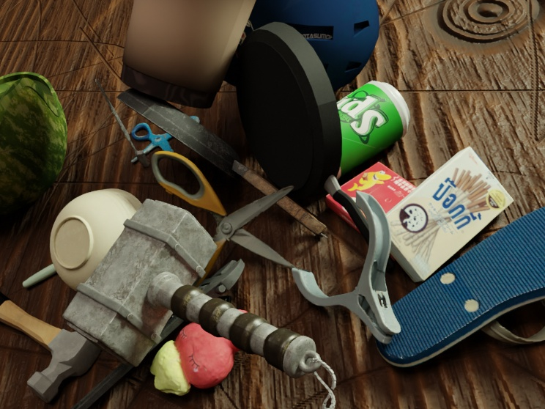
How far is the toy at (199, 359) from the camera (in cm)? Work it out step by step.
Opposite edges: (198, 324), (162, 392)
Real size ≈ 8.6 cm
Size in the image = √((198 - 162)² + (392 - 324)²) = 77 px
Focal length ≈ 670 px
Depth = focal length · real size / size in the image = 670 · 8.6 / 77 = 74.8 cm
